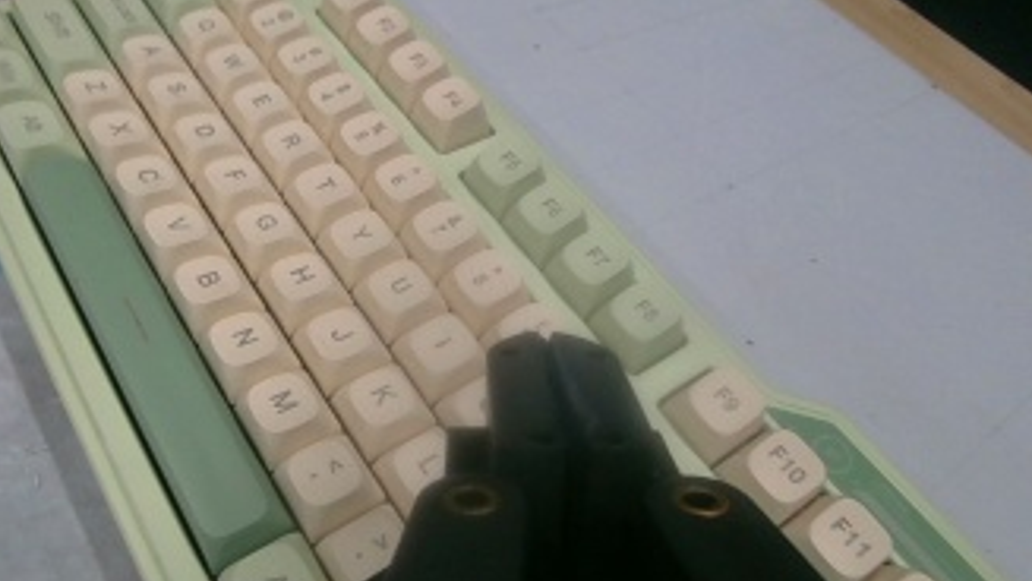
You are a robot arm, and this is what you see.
Ranking the green space bar and the keyboard by depth, the farther comes out as the keyboard.
The real width of the green space bar is roughly 1.7 cm.
The direct distance between the keyboard seen at (285,222) and the green space bar seen at (235,516) works out to 7.6 cm.
